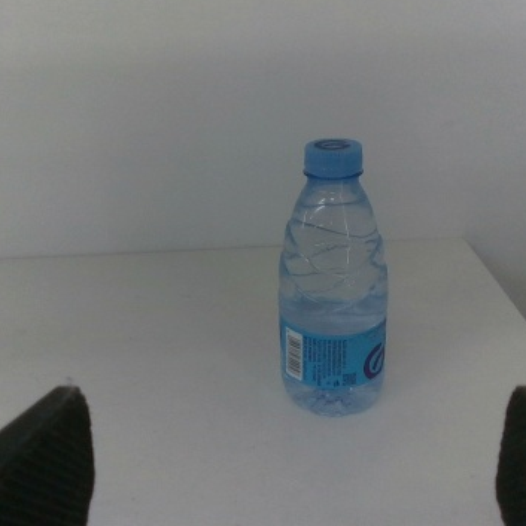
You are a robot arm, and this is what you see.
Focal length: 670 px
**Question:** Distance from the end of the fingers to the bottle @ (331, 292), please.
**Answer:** 27.3 cm

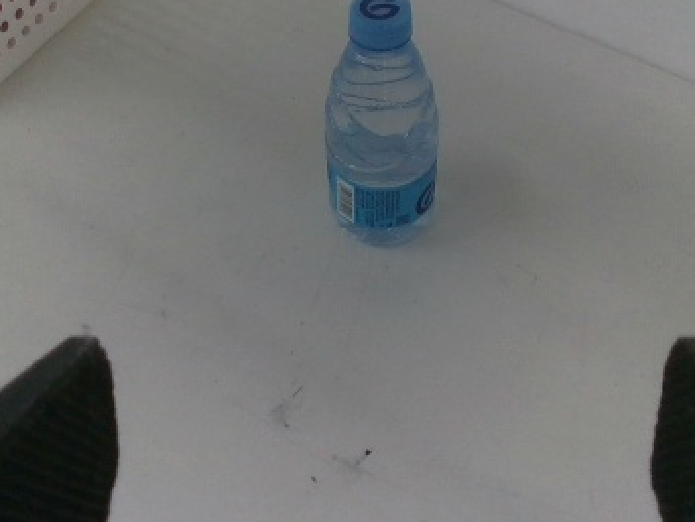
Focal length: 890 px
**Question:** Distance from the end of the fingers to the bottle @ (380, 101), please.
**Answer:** 34.4 cm

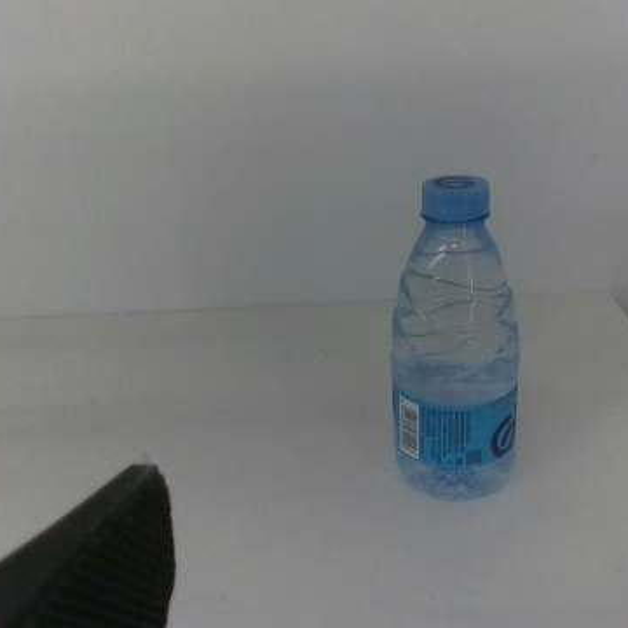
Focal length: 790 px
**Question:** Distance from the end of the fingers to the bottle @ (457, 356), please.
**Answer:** 27.4 cm

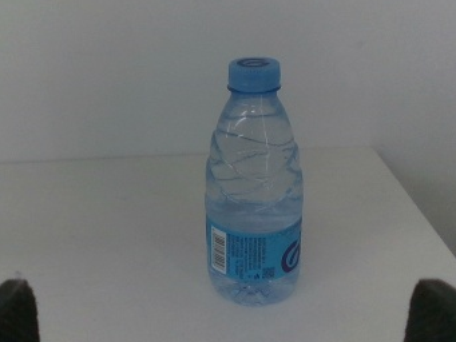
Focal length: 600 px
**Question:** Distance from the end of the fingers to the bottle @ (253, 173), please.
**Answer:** 27.1 cm

